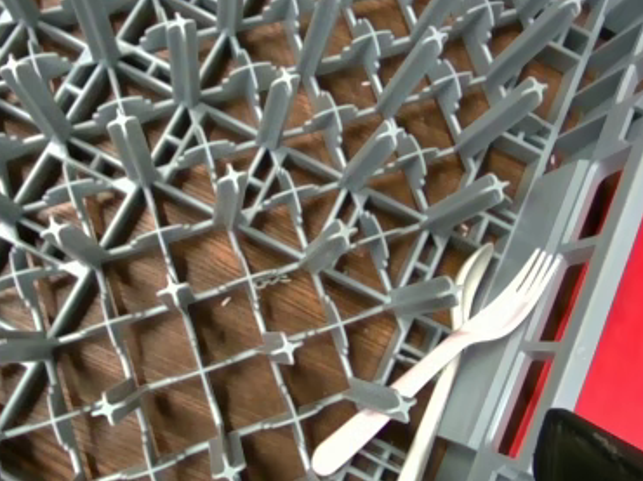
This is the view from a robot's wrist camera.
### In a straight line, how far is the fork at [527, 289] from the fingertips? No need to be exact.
Close to 22 cm.

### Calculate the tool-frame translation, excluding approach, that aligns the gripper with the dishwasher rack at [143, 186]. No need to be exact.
The sideways and vertical offset from the gripper's axis to the dishwasher rack at [143, 186] is 7 cm to the left and 4 cm down.

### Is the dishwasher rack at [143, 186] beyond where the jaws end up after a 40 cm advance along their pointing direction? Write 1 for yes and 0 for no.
0

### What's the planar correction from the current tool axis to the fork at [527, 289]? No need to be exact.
The in-plane displacement from the gripper axis to the fork at [527, 289] amounts to 13 cm to the right and 7 cm down.

